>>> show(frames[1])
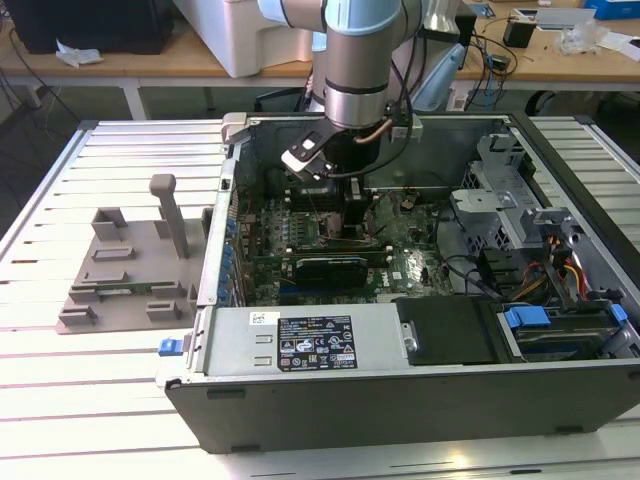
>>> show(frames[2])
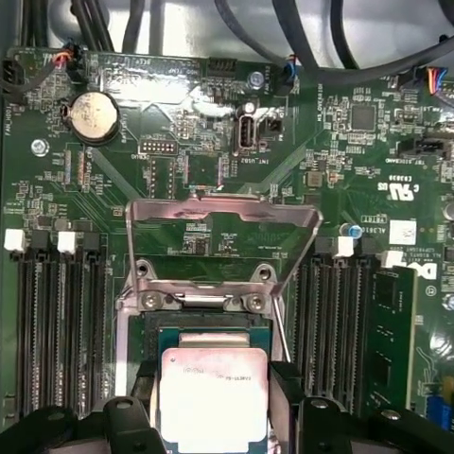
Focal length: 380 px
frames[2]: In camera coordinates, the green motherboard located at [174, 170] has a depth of 170 mm.
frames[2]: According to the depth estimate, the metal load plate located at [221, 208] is 172 mm from the camera.
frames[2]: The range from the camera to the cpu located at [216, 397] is 148 mm.
